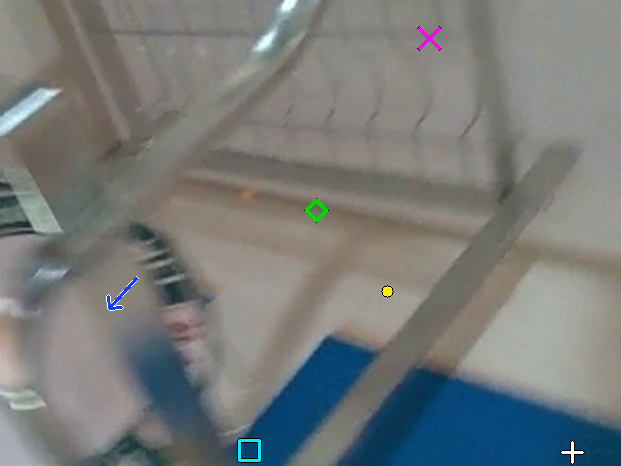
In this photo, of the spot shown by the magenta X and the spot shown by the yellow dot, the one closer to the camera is the spot shown by the magenta X.
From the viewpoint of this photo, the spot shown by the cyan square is 59.2 cm away.
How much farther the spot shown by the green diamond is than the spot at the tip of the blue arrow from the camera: 49.3 cm.
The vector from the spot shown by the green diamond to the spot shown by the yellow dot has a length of 14.0 cm.
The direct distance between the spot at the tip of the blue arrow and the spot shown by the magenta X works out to 33.4 cm.
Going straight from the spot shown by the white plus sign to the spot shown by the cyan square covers 21.0 cm.
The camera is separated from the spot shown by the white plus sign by 53.1 cm.
